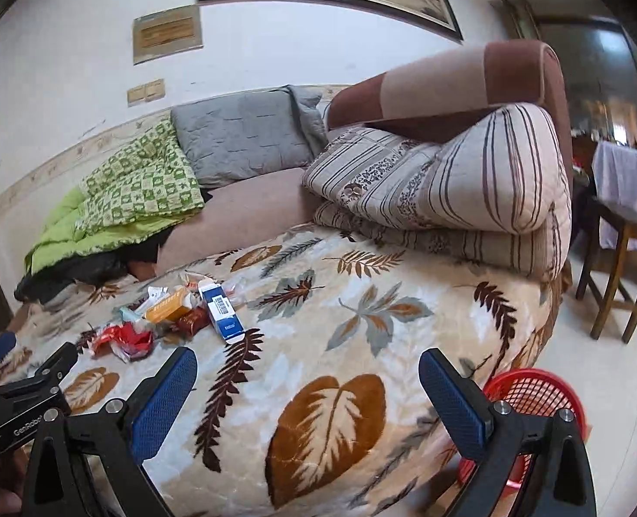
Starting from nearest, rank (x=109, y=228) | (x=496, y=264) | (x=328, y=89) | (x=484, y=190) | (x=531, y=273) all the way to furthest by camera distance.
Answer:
(x=484, y=190) < (x=531, y=273) < (x=496, y=264) < (x=109, y=228) < (x=328, y=89)

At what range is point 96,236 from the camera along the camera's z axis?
0.598 m

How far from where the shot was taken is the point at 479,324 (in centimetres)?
30.6

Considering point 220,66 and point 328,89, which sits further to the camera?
point 328,89

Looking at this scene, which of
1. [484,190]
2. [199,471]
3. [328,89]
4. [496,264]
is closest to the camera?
[199,471]

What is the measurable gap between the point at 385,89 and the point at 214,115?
610mm

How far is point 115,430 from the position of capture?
46 mm

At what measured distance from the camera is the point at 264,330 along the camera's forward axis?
1.252ft

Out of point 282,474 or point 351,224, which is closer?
point 282,474

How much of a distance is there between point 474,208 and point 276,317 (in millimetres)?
346

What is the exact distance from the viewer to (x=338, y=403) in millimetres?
241

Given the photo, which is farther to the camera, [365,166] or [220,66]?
[220,66]

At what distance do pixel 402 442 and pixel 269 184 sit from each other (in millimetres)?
851

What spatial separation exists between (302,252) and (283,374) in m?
0.398

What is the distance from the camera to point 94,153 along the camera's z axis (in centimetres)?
73.2

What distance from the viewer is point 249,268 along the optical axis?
23.90 inches

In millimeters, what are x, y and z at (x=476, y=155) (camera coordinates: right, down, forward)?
(240, -159, 332)

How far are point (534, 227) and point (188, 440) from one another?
1.688ft

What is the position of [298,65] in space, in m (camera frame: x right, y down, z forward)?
(-0.087, -0.922, 1.018)

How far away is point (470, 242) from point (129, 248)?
906mm

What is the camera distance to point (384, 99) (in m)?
0.771

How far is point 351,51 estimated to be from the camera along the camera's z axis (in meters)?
1.100

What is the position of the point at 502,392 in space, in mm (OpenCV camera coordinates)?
(306, 214, 317)
